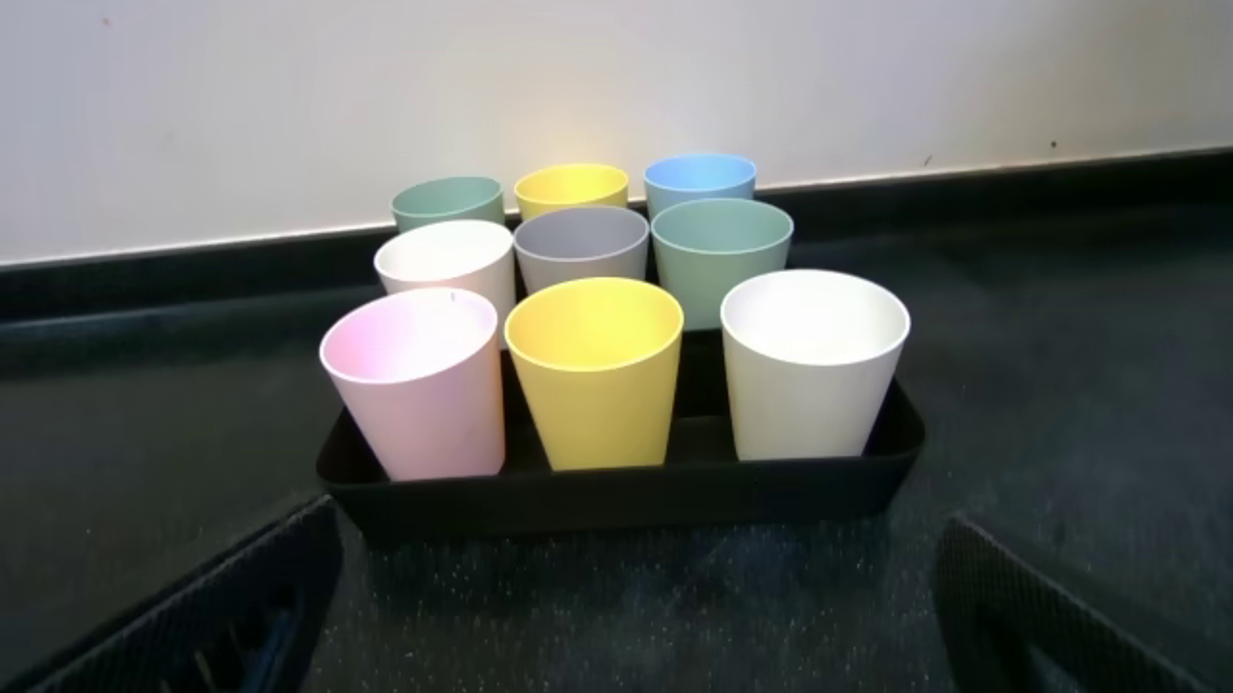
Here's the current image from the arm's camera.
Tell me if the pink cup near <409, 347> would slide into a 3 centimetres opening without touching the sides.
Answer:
no
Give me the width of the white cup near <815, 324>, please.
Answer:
6.5 centimetres
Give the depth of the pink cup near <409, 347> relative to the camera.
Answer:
31.2 centimetres
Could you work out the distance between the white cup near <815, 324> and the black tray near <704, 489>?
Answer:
9.2 centimetres
